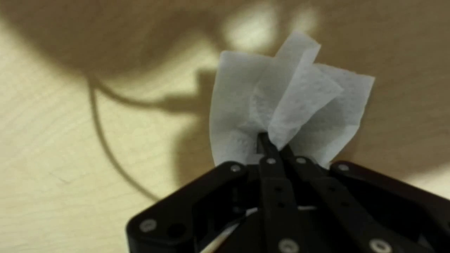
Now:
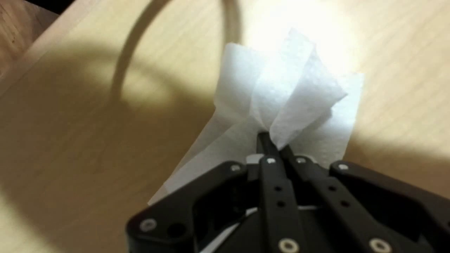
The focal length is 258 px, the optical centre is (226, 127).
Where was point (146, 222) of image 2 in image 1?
on the gripper
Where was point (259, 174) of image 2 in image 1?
on the gripper
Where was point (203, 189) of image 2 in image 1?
on the gripper
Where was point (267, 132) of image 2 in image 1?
moved
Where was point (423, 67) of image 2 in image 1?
out of view
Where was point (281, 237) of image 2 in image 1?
on the gripper
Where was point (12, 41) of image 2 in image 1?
out of view
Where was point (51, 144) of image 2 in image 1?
out of view
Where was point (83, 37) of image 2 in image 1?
out of view
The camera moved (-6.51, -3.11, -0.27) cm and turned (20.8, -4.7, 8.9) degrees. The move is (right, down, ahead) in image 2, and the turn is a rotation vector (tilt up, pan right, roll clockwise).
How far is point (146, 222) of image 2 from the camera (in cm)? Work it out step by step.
Match in image 1: it moves with the camera, so can't triangulate
Estimated depth ≈ 8.7 cm
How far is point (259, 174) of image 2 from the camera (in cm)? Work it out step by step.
Match in image 1: it moves with the camera, so can't triangulate
Estimated depth ≈ 11.7 cm
